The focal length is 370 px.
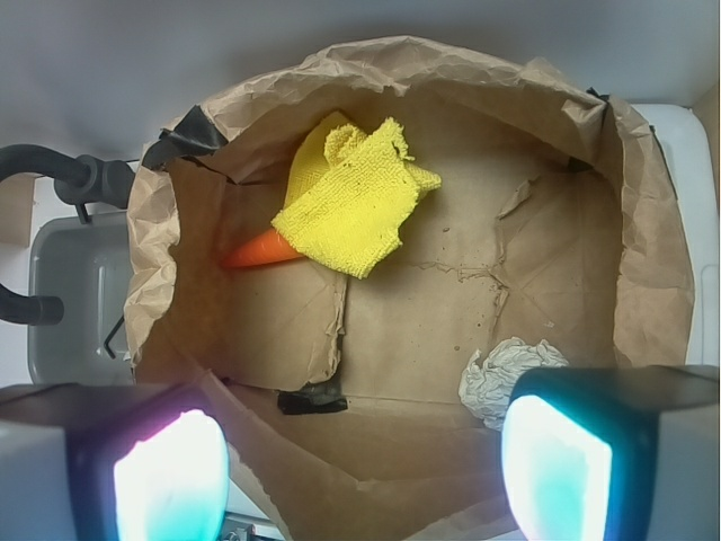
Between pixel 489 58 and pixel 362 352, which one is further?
pixel 362 352

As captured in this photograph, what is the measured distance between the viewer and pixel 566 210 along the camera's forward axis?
0.23 metres

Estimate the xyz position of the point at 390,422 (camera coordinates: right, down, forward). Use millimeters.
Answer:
(30, 93, 234)

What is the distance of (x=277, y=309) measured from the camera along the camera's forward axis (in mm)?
278

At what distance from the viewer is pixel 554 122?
0.16 m

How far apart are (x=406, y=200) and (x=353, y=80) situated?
6.6 cm

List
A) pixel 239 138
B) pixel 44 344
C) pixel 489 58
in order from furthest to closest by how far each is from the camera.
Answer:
pixel 44 344 > pixel 239 138 > pixel 489 58

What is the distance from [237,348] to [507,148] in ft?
0.77

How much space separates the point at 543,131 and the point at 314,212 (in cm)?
12.8

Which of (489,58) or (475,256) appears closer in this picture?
(489,58)

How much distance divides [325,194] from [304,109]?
0.155 ft

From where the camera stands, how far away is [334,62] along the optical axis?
168 millimetres

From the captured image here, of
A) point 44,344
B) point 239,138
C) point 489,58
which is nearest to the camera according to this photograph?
point 489,58

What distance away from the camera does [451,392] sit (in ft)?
0.79

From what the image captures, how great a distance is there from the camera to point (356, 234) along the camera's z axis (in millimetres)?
211

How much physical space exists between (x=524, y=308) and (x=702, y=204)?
0.485 feet

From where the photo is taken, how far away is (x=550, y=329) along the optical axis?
0.23m

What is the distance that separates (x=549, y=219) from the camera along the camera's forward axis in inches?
9.13

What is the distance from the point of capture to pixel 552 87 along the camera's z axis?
0.453 ft

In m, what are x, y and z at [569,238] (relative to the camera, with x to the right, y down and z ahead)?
(0.143, -0.023, 0.229)

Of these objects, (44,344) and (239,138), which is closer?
(239,138)

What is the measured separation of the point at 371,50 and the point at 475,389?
0.19 meters

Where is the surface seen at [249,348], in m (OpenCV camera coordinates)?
(-0.070, 0.055, 0.277)
